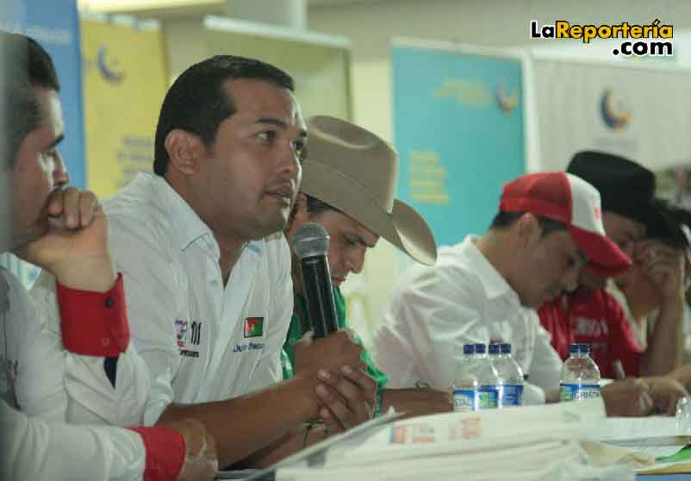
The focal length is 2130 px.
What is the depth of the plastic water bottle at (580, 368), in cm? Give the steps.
Edges: (580, 343), (580, 400)
True span: about 13.9 cm
Apparent span = 400 - 343 = 57 px
Depth = focal length * true span / apparent span = 2130 * 13.9 / 57 = 519.4 cm
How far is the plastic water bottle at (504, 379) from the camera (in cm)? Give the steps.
Edges: (502, 342), (512, 406)
True span: about 13.7 cm
Apparent span = sqrt((512 - 502)^2 + (406 - 342)^2) = 65 px
Depth = focal length * true span / apparent span = 2130 * 13.7 / 65 = 448.9 cm
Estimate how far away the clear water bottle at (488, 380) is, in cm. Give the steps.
Edges: (485, 344), (488, 408)
True span: about 13.1 cm
Apparent span = sqrt((488 - 485)^2 + (408 - 344)^2) = 64 px
Depth = focal length * true span / apparent span = 2130 * 13.1 / 64 = 436.0 cm
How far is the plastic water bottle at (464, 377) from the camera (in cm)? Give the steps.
Edges: (466, 343), (466, 411)
True span: about 15.1 cm
Apparent span = 411 - 343 = 68 px
Depth = focal length * true span / apparent span = 2130 * 15.1 / 68 = 473.0 cm
